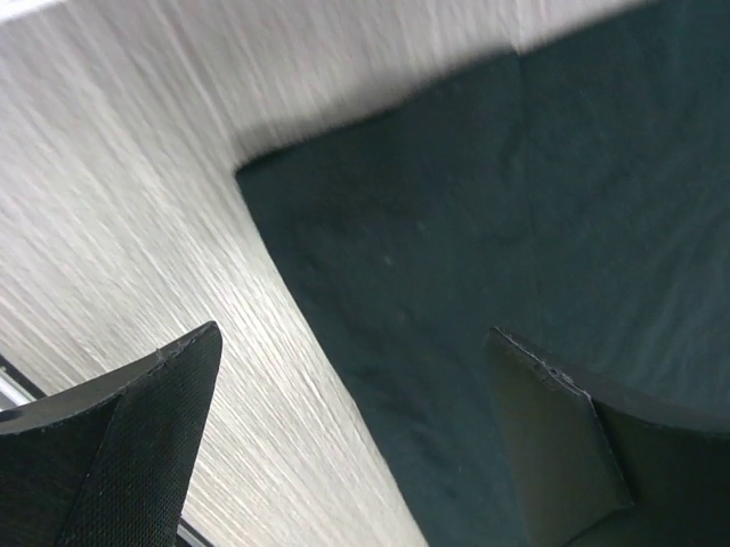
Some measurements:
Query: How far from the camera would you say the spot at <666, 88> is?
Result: 0.221 m
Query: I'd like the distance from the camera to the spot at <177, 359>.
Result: 0.111 m
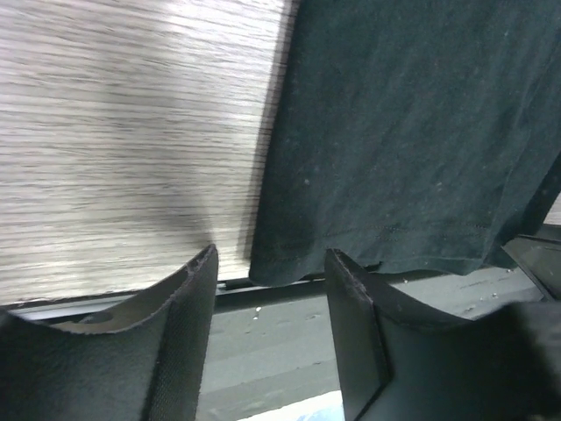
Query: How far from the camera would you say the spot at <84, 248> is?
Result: 0.126 m
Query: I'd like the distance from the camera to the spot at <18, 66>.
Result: 0.091 m
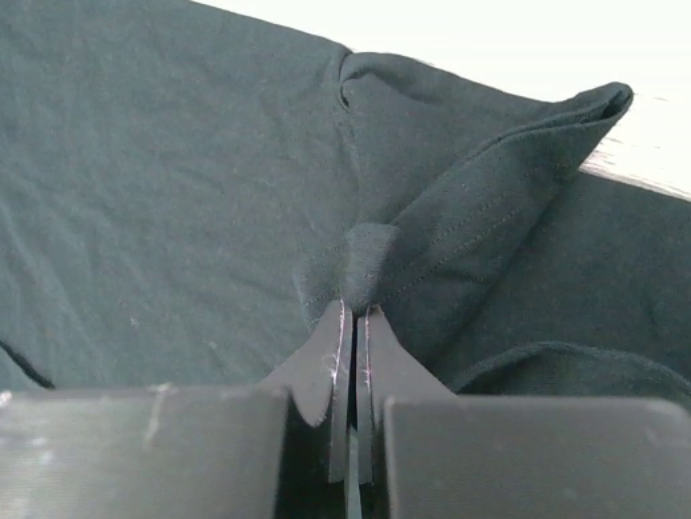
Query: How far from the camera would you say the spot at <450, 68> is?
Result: 0.199 m
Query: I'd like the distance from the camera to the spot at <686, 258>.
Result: 0.167 m
